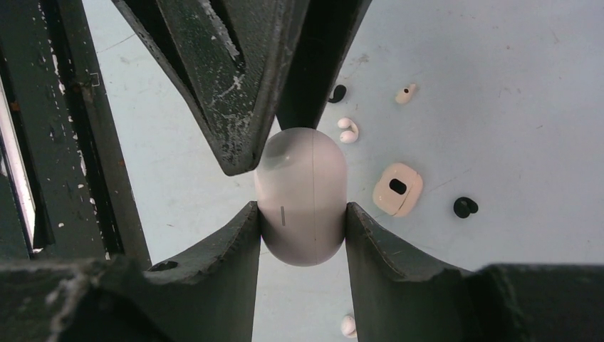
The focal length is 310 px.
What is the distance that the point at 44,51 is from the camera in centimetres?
28.7

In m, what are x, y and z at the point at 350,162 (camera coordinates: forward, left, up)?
(0.331, -0.050, 0.009)

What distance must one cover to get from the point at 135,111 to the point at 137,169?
57 millimetres

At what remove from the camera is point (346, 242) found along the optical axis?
140mm

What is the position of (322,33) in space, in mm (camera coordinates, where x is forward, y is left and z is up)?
(123, -7, 55)

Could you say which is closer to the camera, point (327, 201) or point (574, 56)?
point (327, 201)

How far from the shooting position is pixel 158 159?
11.79 inches

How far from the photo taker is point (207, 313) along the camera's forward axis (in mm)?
66

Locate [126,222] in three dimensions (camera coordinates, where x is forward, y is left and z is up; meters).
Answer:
(0.295, 0.172, -0.050)

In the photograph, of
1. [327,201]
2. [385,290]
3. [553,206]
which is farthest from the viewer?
[553,206]

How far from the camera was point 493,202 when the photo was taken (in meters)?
0.36

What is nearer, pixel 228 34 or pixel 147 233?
pixel 228 34

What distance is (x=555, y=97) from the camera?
379 mm

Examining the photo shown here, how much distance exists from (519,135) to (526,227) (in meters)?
0.11

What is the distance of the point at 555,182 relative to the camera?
1.218 ft

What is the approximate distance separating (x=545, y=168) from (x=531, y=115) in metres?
0.07

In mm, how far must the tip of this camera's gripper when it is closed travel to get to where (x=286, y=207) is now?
24

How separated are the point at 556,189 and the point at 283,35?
0.43 m

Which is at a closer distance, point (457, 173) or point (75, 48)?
point (75, 48)

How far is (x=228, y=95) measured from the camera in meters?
0.09

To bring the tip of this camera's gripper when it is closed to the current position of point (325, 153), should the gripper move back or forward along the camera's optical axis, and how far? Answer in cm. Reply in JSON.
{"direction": "back", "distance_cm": 2.6}

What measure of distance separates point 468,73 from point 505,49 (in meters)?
0.06

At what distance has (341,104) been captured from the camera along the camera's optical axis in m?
0.33

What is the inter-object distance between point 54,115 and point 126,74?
7.5 cm

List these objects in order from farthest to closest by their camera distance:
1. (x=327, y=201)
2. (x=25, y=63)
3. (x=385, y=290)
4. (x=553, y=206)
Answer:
(x=553, y=206) > (x=25, y=63) > (x=327, y=201) > (x=385, y=290)

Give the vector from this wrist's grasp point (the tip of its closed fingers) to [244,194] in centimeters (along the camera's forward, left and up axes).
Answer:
(16.1, 6.0, -0.5)

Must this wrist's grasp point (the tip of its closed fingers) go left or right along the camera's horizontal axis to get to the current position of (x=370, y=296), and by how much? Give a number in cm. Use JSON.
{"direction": "right", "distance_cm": 2.0}
